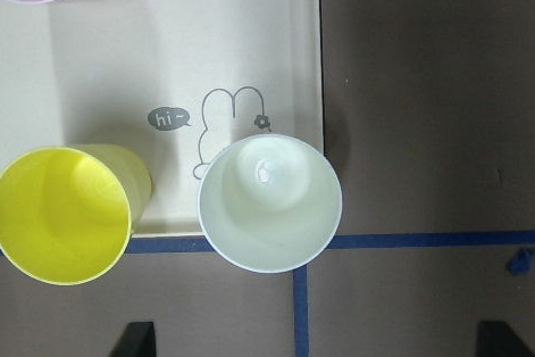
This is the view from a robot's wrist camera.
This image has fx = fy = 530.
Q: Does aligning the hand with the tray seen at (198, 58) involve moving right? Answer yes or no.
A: No.
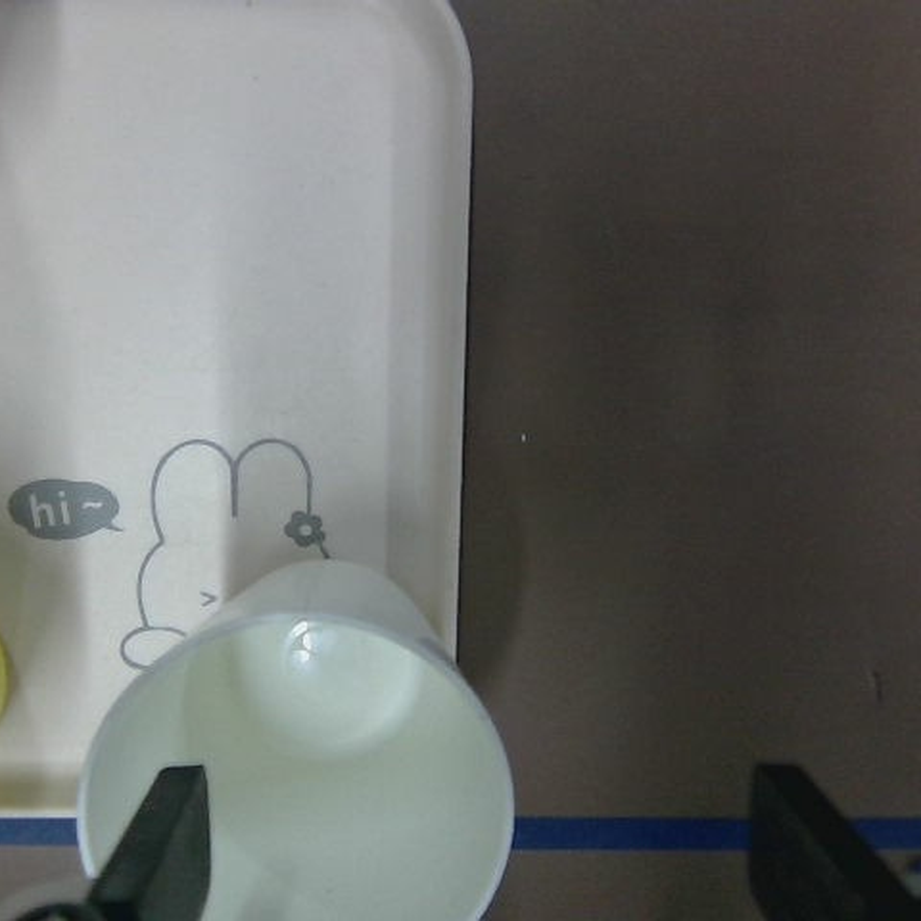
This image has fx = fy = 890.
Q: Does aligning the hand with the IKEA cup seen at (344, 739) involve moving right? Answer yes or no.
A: No.
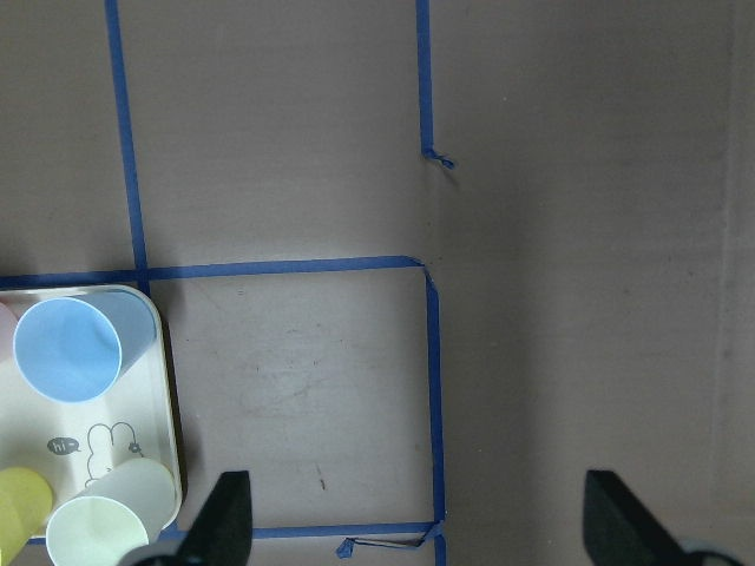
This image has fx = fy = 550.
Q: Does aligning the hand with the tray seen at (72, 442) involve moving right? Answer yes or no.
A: No.
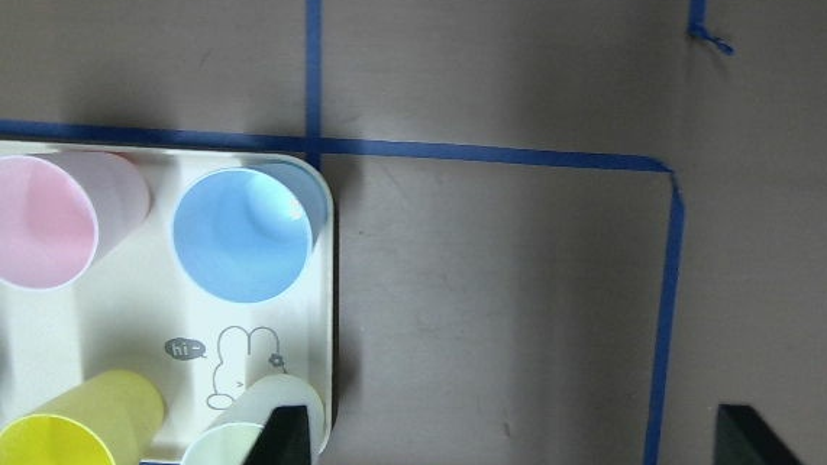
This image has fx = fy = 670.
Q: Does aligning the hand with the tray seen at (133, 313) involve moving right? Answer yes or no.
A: No.
